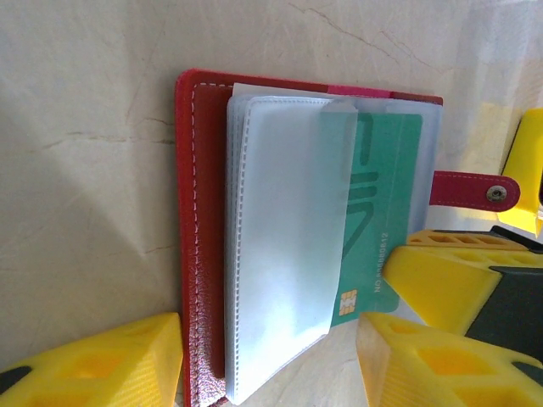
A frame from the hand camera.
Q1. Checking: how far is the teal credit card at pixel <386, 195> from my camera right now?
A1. The teal credit card at pixel <386, 195> lies at roughly 13.0 centimetres from the camera.

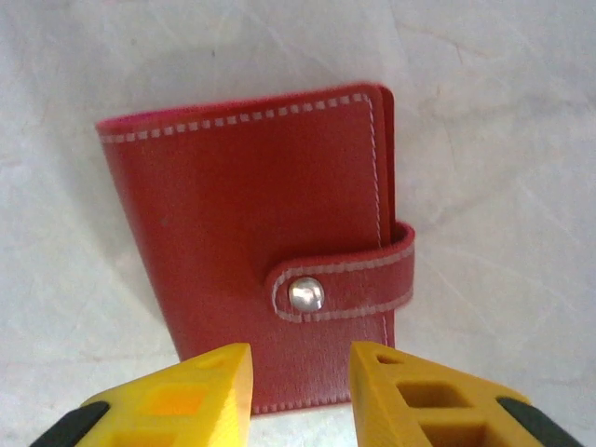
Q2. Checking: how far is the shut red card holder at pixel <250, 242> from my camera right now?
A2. The shut red card holder at pixel <250, 242> lies at roughly 9.9 centimetres from the camera.

